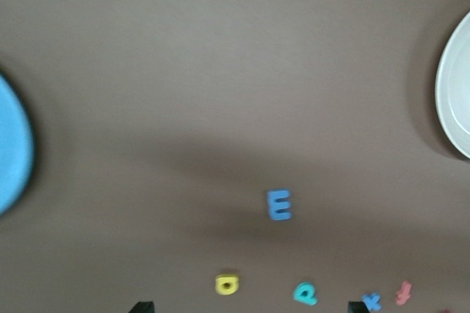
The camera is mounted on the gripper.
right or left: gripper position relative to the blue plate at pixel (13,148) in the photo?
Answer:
right
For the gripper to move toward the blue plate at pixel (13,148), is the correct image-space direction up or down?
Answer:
up
